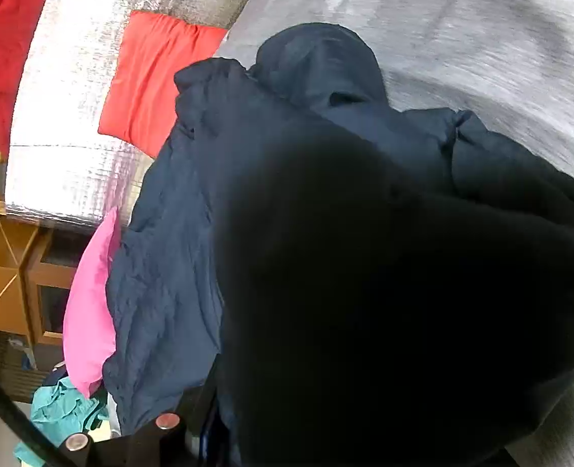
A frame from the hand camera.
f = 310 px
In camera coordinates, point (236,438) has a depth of 0.07 m.
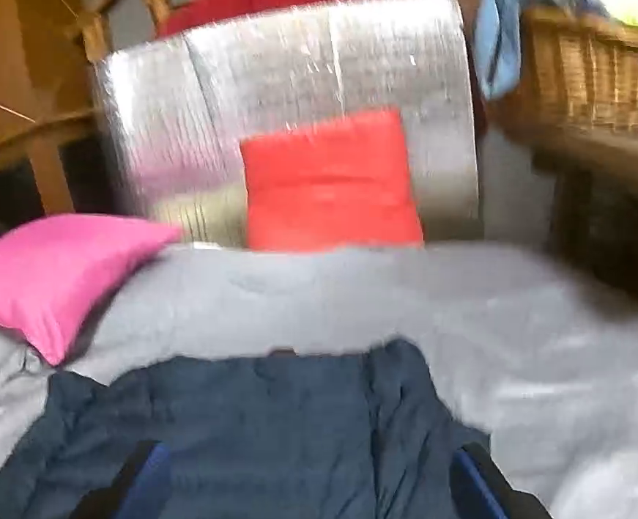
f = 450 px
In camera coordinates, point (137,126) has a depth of 1.10 m.
